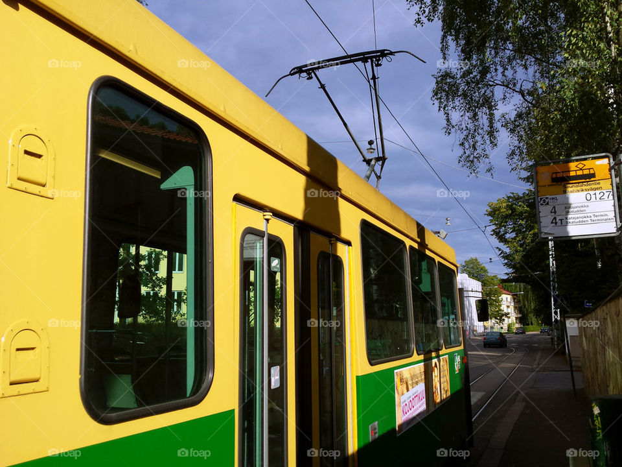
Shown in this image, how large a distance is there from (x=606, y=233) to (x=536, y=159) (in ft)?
16.9

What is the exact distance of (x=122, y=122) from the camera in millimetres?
2010

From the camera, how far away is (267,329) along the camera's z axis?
2717 mm

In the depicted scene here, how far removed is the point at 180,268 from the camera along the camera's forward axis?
2.30 m

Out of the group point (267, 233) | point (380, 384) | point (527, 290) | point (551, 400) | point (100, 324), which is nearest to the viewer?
point (100, 324)

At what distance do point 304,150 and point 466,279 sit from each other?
6109 centimetres

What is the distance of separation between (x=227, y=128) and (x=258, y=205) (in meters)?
0.42

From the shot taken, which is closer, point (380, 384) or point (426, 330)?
point (380, 384)

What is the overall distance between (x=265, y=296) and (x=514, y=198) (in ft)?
113

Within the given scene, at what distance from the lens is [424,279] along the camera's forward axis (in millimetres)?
6105

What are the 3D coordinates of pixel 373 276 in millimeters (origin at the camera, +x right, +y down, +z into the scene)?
(499, 344, 4430)

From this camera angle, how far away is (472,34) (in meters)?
12.3

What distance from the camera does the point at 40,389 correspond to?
152 centimetres

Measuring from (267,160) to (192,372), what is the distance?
1.21 meters

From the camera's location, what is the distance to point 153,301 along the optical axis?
221cm

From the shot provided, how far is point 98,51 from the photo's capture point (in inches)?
74.4

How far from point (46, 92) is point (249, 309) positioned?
4.30ft

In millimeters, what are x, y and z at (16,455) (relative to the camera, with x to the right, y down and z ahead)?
(-765, 575, 1443)

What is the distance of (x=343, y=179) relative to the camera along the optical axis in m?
4.07

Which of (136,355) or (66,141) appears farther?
(136,355)

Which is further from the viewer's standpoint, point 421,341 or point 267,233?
point 421,341

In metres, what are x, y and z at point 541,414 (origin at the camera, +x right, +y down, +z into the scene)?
(5.39, 4.23, 13.01)

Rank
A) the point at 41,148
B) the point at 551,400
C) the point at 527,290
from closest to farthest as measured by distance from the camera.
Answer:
the point at 41,148
the point at 551,400
the point at 527,290
